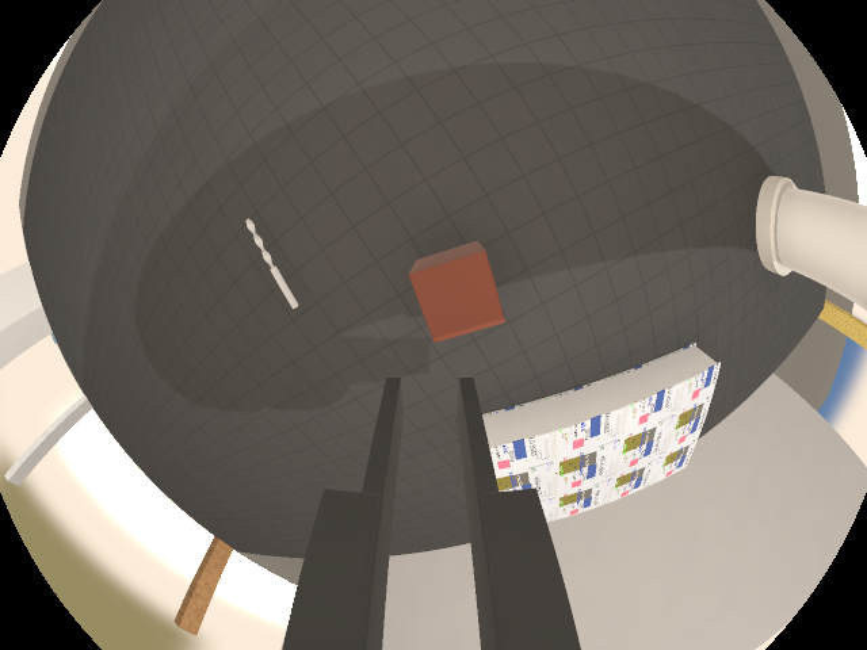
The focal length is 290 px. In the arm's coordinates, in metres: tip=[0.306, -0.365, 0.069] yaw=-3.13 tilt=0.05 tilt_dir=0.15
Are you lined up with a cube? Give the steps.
Cube: at (457, 291)
Spot straight below the gripper: (433, 352)
Gap right in the picture: about 0.012 m
Gap up in the picture: about 0.049 m
Picture right, in the arm's axes = (cos(yaw), sin(yaw)) = (cos(-3.13), sin(-3.13)) = (-1.000, -0.012)
Picture up, in the arm's axes = (-sin(yaw), cos(yaw)) = (0.012, -1.000)
Move = gap right * picture right + gap up * picture up = 0.012 * (-1.000, -0.012) + 0.049 * (0.012, -1.000) = (-0.011, -0.049) m
New position = tip + move = (0.306, -0.365) + (-0.011, -0.049) = (0.295, -0.414) m
Length of the move = sqrt((-0.011)^2 + (-0.049)^2) = 0.050 m
Lined up (within 0.02 m)? 0.050 >= 0.02, so no
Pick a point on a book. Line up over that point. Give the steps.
Book: at (604, 434)
Spot straight below the gripper: (433, 352)
Gap right in the picture: about 0.116 m
Gap up in the picture: about -0.043 m
Picture right, in the arm's axes = (cos(yaw), sin(yaw)) = (cos(-3.13), sin(-3.13)) = (-1.000, -0.012)
Picture up, in the arm's axes = (-sin(yaw), cos(yaw)) = (0.012, -1.000)
Move = gap right * picture right + gap up * picture up = 0.116 * (-1.000, -0.012) + (-0.043) * (0.012, -1.000) = (-0.117, 0.042) m
New position = tip + move = (0.306, -0.365) + (-0.117, 0.042) = (0.189, -0.323) m
Length of the move = sqrt((-0.117)^2 + 0.042^2) = 0.124 m
Already lined up (within 0.02 m)? 0.124 >= 0.02, so no
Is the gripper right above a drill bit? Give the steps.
Drill bit: at (272, 267)
Spot straight below the gripper: (433, 352)
Gap right in the picture: about -0.098 m
Gap up in the picture: about 0.055 m
Picture right, in the arm's axes = (cos(yaw), sin(yaw)) = (cos(-3.13), sin(-3.13)) = (-1.000, -0.012)
Picture up, in the arm's axes = (-sin(yaw), cos(yaw)) = (0.012, -1.000)
Move = gap right * picture right + gap up * picture up = -0.098 * (-1.000, -0.012) + 0.055 * (0.012, -1.000) = (0.099, -0.054) m
New position = tip + move = (0.306, -0.365) + (0.099, -0.054) = (0.405, -0.419) m
Length of the move = sqrt(0.099^2 + (-0.054)^2) = 0.113 m
Lined up (within 0.02 m)? 0.113 >= 0.02, so no
